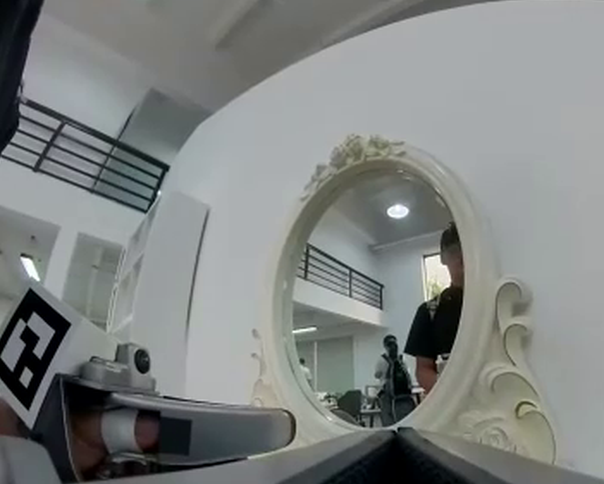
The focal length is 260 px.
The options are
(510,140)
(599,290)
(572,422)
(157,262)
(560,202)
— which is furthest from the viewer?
(157,262)

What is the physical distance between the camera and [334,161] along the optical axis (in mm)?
639

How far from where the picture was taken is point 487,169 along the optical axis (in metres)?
0.40

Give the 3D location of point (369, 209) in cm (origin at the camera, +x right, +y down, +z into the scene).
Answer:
(15.2, -8.0, 60.5)

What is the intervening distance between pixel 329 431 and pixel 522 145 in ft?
2.17

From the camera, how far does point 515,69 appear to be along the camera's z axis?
0.44 metres

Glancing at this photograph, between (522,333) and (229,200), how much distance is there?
1.24 metres

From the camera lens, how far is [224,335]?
2.915 ft

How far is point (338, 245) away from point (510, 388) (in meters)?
0.49

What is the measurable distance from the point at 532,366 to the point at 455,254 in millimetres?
218

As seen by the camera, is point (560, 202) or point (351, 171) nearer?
point (560, 202)

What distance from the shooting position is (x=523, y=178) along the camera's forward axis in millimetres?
343

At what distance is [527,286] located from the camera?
26.9 cm

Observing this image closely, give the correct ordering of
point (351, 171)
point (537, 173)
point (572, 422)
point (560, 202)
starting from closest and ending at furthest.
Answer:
point (572, 422) < point (560, 202) < point (537, 173) < point (351, 171)

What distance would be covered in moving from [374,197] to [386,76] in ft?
1.55

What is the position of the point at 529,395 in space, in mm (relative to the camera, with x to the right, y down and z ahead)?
(271, 185, 200)

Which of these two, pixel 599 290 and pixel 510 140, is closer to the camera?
pixel 599 290

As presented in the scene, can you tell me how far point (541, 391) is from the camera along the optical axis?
0.19 meters

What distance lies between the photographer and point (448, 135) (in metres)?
0.50

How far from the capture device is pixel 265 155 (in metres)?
1.16

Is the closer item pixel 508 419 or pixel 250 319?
pixel 508 419

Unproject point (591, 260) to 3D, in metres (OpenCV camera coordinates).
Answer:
(0.392, 0.003, 0.219)

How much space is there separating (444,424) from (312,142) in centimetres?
89.2
